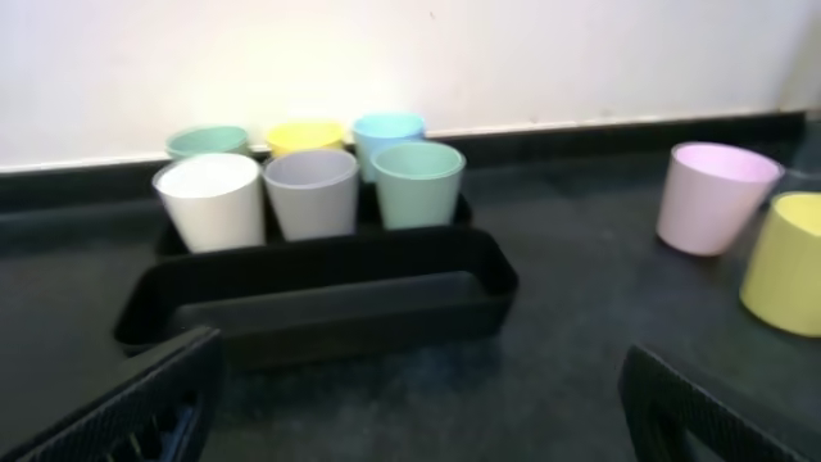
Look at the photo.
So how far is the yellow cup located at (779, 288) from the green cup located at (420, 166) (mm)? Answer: Just about 299 mm.
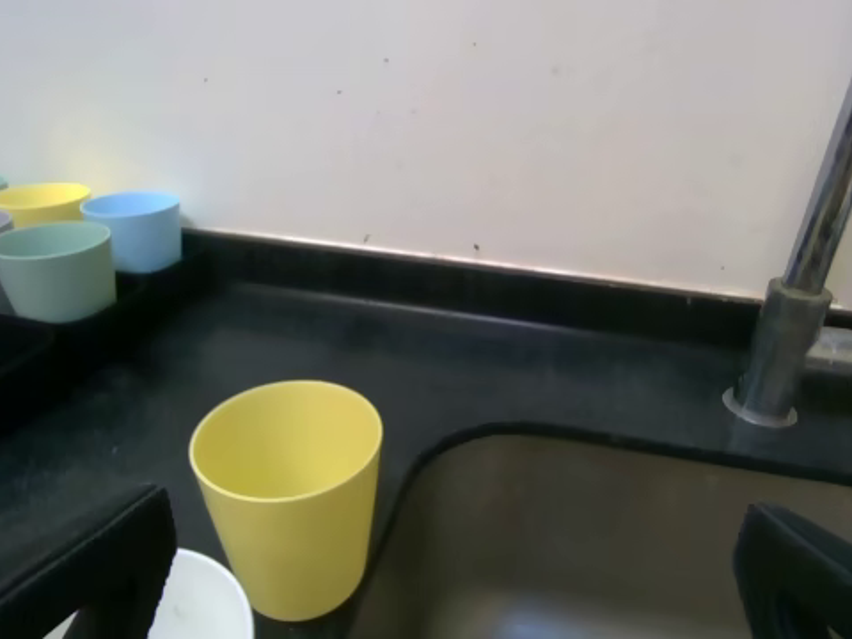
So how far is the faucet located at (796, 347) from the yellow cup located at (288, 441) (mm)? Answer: Just about 298 mm.
